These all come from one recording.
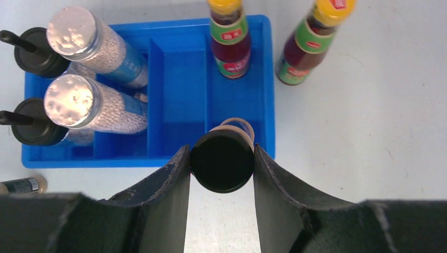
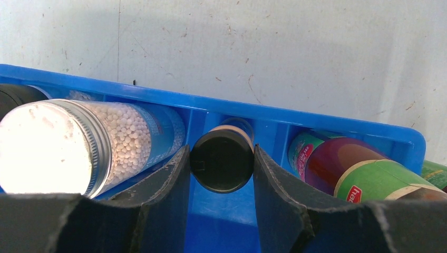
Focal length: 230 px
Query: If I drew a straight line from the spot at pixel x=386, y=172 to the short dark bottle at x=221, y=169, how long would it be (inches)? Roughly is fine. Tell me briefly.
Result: About 3 inches.
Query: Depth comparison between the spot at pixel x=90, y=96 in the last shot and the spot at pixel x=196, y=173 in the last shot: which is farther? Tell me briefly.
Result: The spot at pixel x=90, y=96 in the last shot is the more distant one.
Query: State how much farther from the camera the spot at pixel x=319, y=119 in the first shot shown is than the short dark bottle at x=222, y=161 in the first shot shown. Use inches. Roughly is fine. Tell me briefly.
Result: Around 9 inches deeper.
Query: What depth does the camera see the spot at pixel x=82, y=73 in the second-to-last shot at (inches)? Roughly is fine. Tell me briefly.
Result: It's 13 inches away.
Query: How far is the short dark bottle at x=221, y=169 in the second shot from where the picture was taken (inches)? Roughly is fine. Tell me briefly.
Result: About 6 inches.
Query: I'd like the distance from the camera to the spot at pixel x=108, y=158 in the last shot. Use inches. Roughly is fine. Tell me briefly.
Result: Looks like 5 inches.
